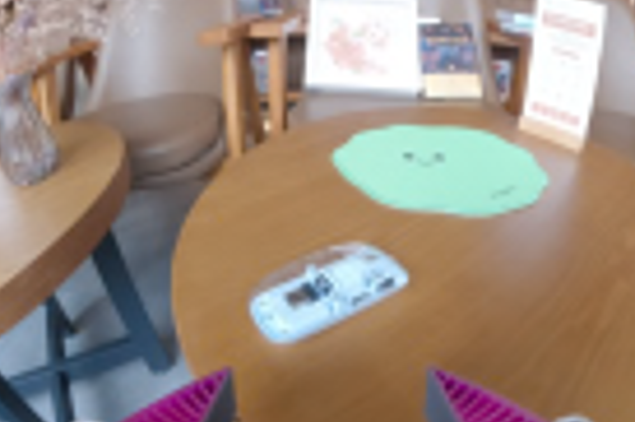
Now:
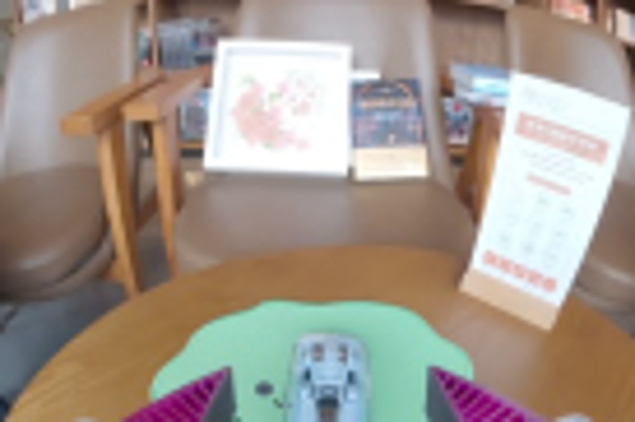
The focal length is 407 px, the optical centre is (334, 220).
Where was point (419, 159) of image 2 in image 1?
[474, 83]
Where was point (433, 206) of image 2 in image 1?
[486, 114]
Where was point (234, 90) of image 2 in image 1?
[325, 28]
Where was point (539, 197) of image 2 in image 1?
[561, 61]
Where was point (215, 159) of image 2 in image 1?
[313, 78]
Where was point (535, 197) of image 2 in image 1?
[558, 61]
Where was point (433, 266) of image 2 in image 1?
[498, 118]
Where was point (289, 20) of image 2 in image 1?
out of view
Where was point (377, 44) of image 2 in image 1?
out of view
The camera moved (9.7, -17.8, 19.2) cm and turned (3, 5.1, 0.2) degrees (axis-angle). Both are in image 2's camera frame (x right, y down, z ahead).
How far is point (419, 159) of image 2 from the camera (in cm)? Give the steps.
Match in image 1: (474, 83)
Lens distortion: too large to triangulate
Depth ~ 82.1 cm
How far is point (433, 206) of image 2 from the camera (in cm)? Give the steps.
Match in image 1: (486, 114)
Lens distortion: too large to triangulate
Depth ~ 72.4 cm
